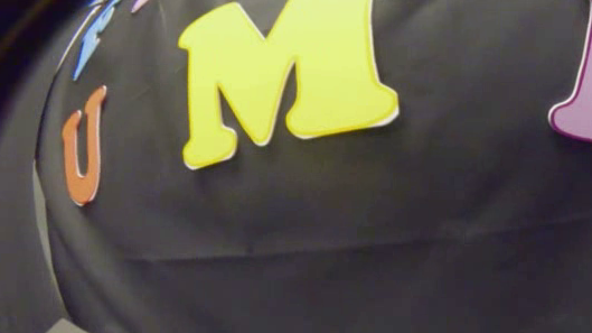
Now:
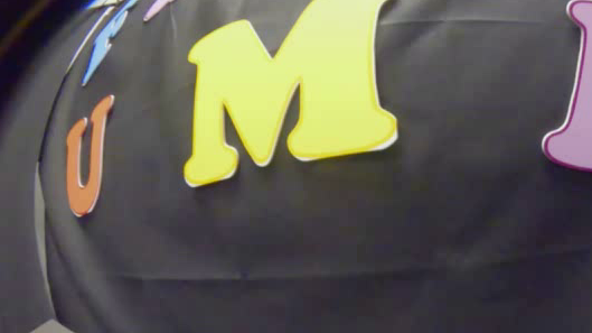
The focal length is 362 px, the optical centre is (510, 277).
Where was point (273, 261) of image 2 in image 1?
[279, 237]
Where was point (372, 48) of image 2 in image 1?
[368, 24]
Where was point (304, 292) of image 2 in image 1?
[311, 265]
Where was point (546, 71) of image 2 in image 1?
[553, 41]
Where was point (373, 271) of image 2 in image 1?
[378, 244]
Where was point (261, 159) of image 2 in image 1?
[260, 139]
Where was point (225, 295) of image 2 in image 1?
[233, 272]
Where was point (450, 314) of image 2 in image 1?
[456, 284]
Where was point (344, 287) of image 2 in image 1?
[350, 260]
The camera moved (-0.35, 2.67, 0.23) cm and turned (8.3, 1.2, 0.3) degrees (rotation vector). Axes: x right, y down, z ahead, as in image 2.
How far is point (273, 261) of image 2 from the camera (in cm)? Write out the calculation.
Same point in image 1: (279, 237)
Lens distortion: too large to triangulate
Depth ~ 44.9 cm
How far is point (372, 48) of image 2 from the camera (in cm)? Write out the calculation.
Same point in image 1: (368, 24)
Lens distortion: too large to triangulate
Depth ~ 34.1 cm
